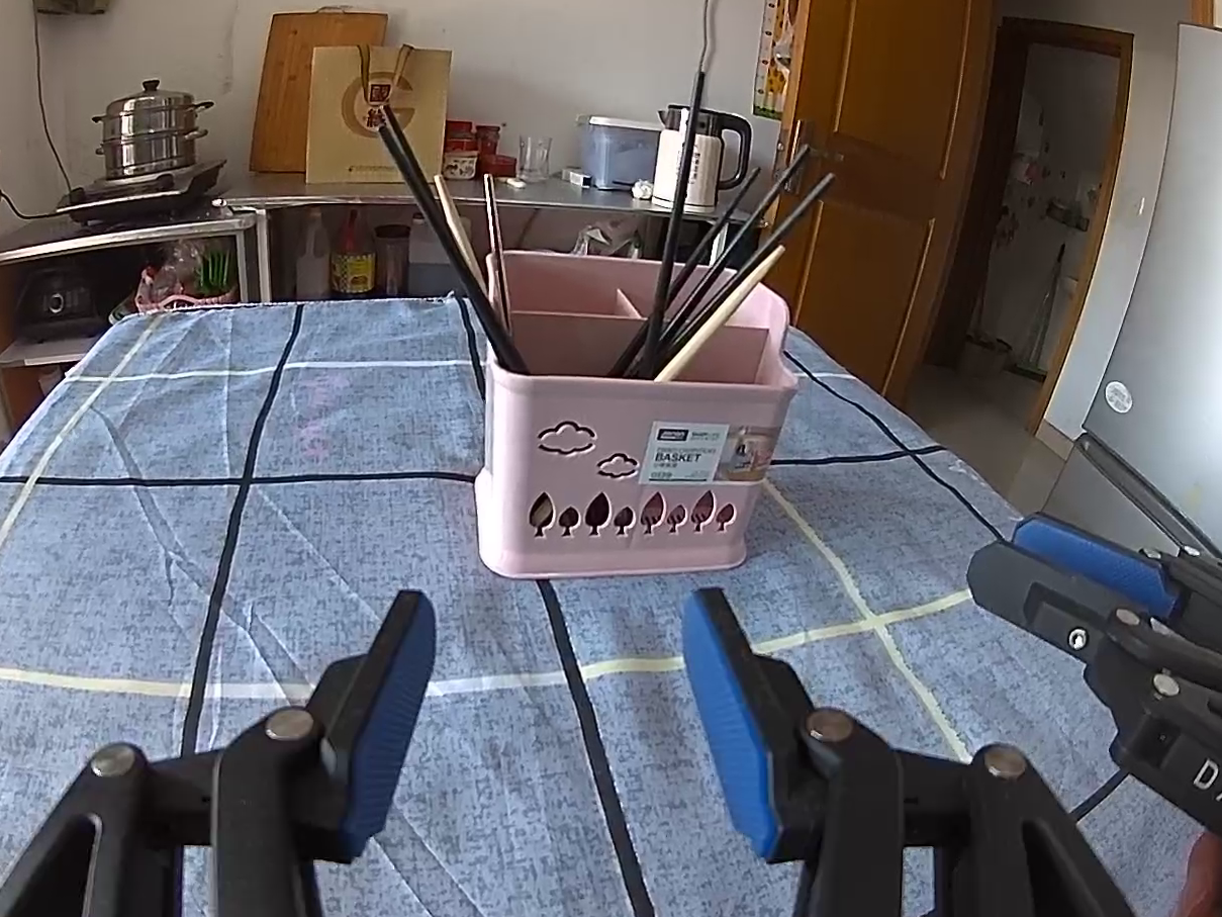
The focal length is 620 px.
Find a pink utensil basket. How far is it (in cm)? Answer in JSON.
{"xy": [605, 476], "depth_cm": 29.2}
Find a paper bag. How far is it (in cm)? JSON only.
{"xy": [348, 98], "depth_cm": 114.8}
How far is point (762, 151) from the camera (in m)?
1.700
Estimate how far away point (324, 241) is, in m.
1.416
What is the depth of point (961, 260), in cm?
260.1
